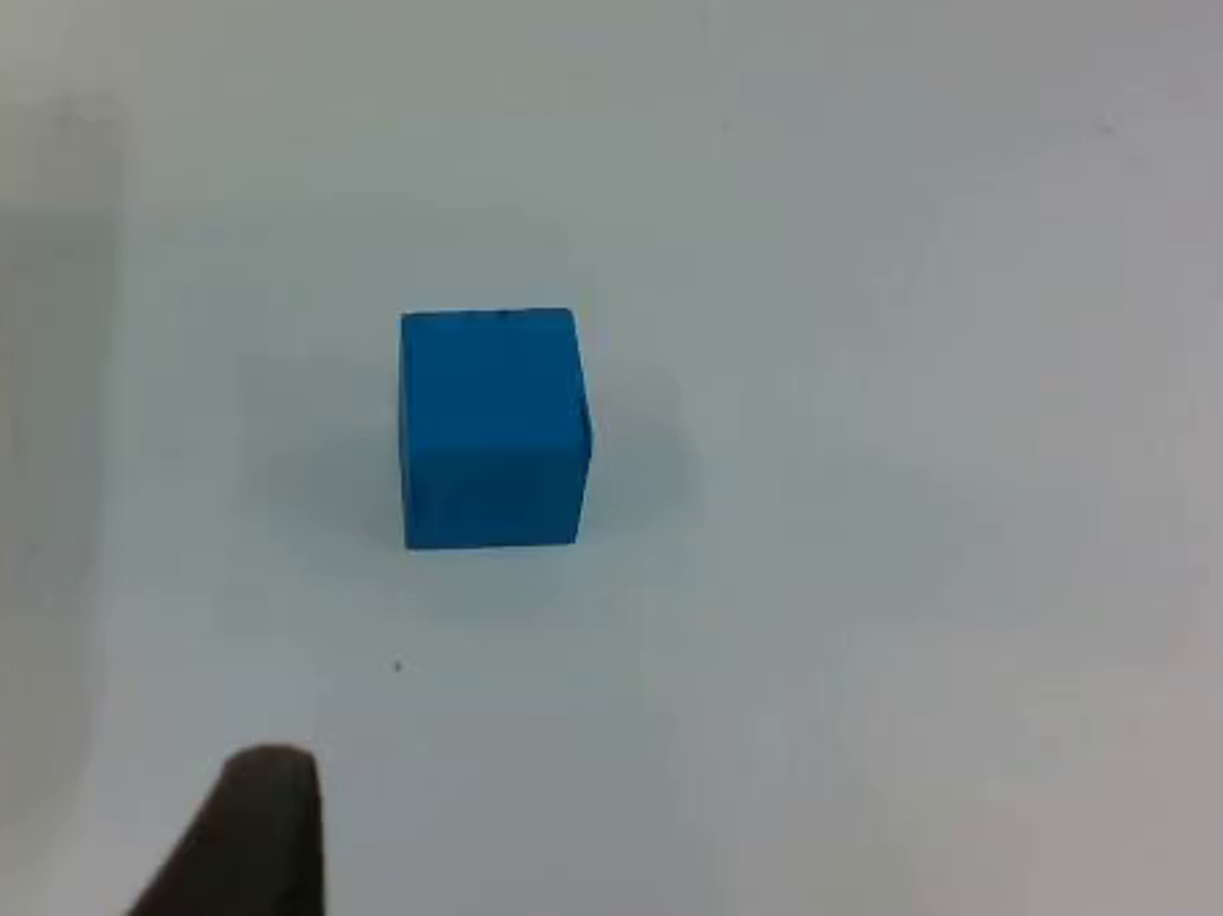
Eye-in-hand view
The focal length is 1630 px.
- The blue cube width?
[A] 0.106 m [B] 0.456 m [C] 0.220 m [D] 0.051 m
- [D]
